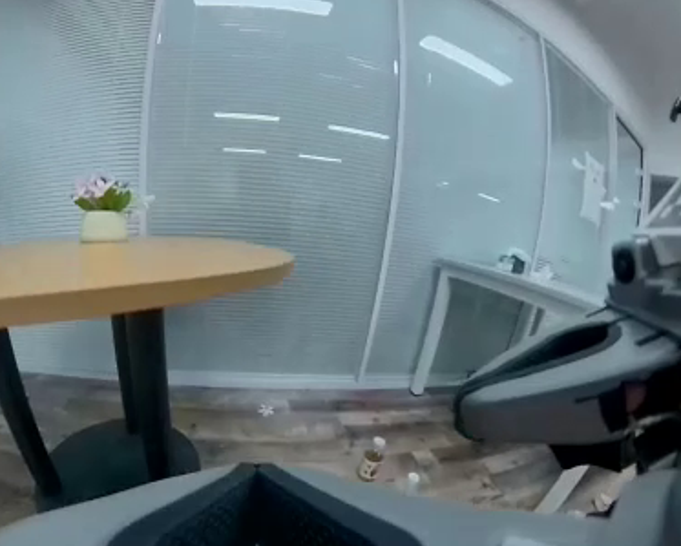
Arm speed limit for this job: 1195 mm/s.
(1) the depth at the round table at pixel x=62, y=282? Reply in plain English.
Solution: Approximately 15.7 cm.
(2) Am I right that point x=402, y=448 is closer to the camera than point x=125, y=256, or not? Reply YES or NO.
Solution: NO.
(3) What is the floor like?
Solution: The floor has a wood-plank look in mixed brown and grey tones.
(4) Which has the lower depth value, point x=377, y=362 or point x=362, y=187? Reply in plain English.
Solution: Point x=362, y=187.
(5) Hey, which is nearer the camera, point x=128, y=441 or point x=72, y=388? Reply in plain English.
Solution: The closer one is point x=128, y=441.
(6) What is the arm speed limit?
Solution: 1195 mm/s
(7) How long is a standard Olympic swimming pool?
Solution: A standard Olympic swimming pool is 50 metres long.
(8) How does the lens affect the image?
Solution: The wide-angle lens makes straight lines look curved, especially near the edges.
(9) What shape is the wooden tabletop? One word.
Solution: Round
